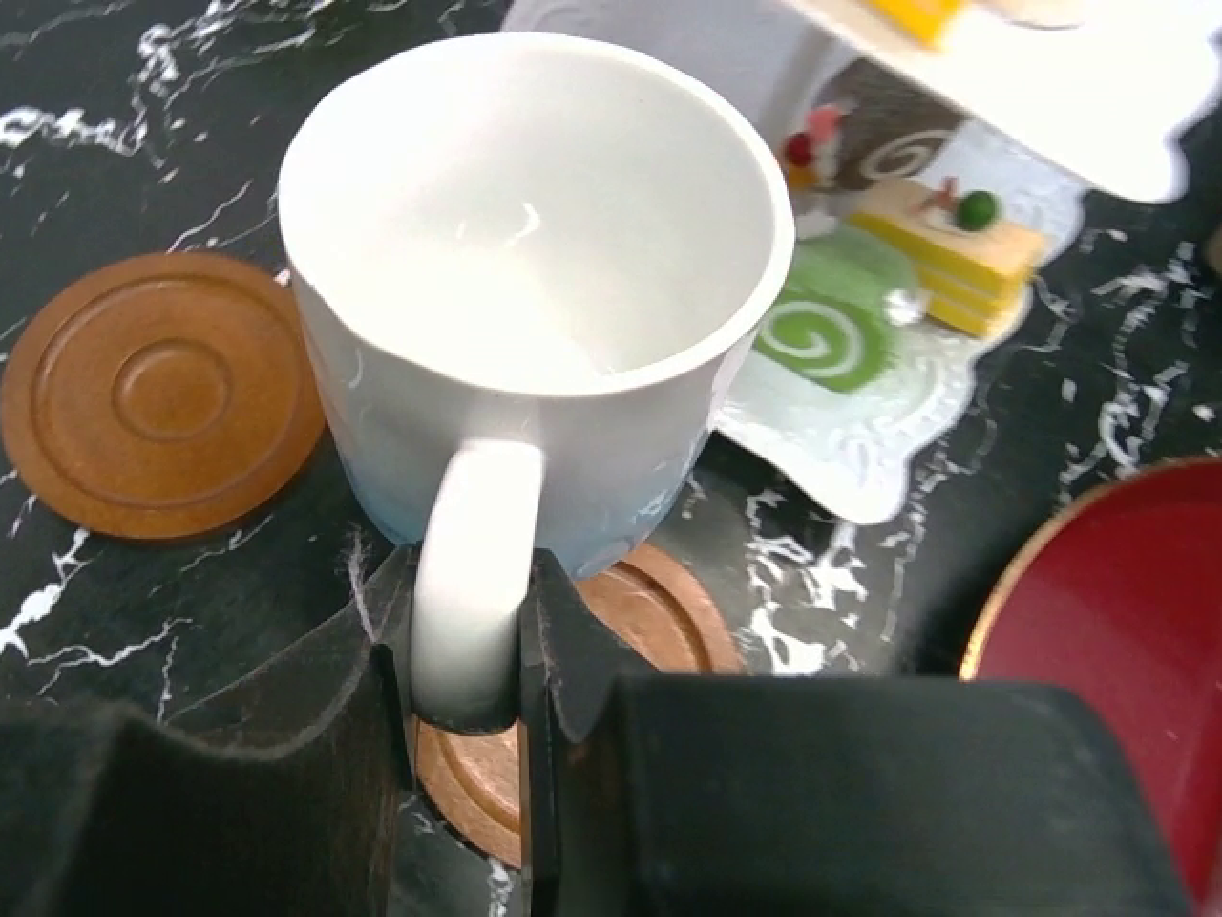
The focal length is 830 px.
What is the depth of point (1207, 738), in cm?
28.3
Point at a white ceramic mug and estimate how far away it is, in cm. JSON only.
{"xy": [539, 224], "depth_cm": 18.3}
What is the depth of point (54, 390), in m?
0.278
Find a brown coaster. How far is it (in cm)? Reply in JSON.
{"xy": [161, 411], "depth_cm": 28.2}
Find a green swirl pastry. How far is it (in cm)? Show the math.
Location: (825, 335)
Opposite edges: (810, 378), (874, 237)
Size in pixels = √((874 − 810)² + (378 − 237)²) = 155 px
Real size ≈ 5.5 cm
Depth = focal length × real size / size in pixels = 830 × 5.5 / 155 = 29.5 cm
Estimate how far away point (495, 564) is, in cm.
11.4
